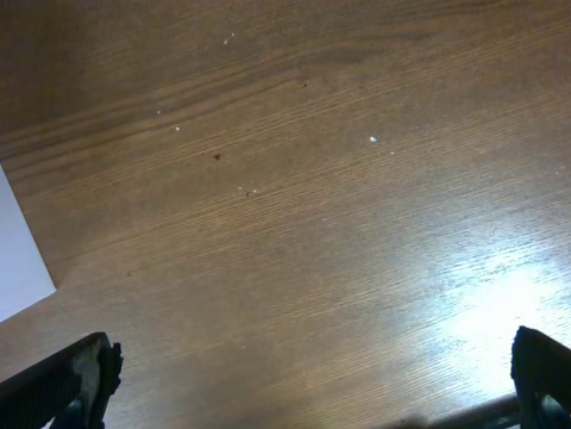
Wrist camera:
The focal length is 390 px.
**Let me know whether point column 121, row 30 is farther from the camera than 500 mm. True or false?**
false

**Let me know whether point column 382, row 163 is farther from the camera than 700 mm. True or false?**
false

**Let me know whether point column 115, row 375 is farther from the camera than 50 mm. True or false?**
true

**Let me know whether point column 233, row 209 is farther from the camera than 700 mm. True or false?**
false

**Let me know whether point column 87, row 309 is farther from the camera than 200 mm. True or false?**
true

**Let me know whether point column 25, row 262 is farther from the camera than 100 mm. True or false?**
true

